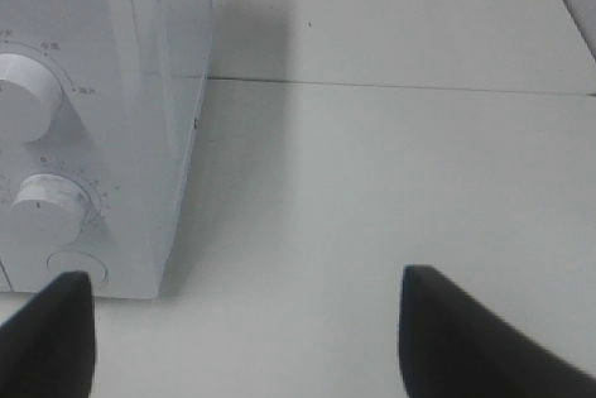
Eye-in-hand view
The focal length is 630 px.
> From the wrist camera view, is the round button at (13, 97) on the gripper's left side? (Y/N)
Y
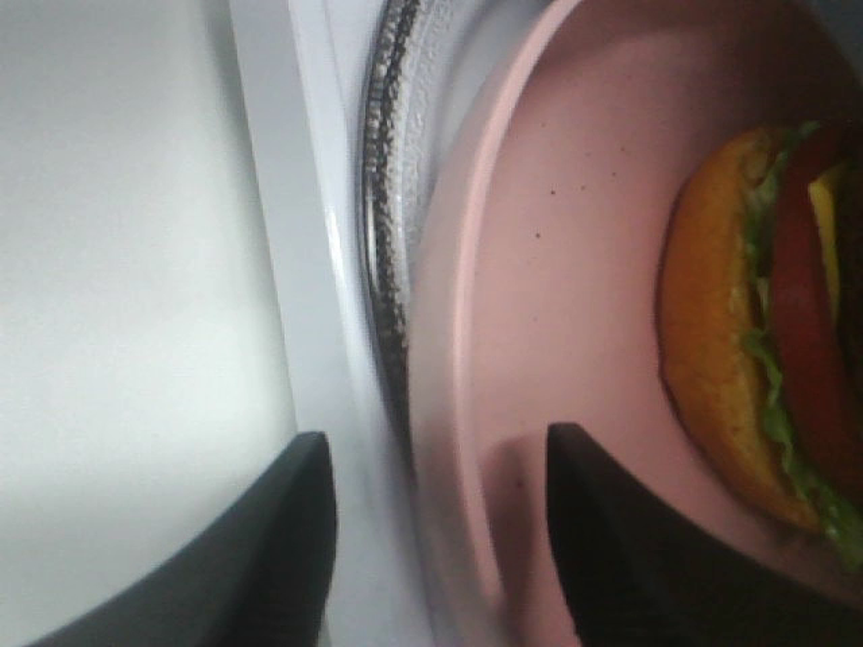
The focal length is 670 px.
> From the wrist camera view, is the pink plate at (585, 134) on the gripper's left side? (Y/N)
N
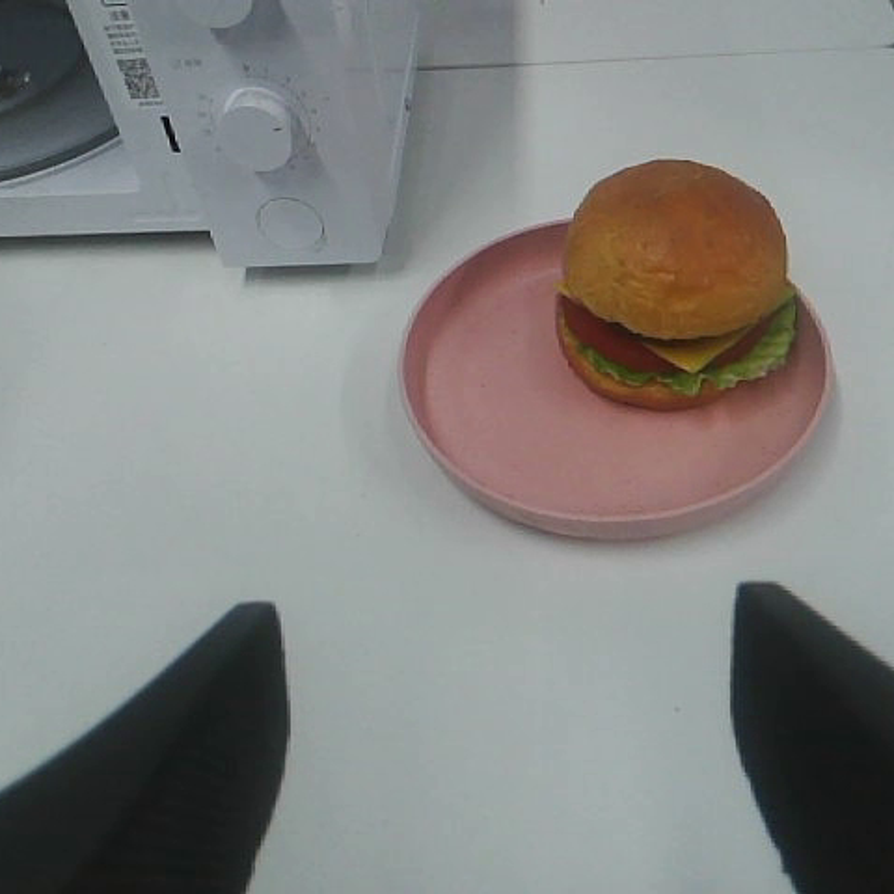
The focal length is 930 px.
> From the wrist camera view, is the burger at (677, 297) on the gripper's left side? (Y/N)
N
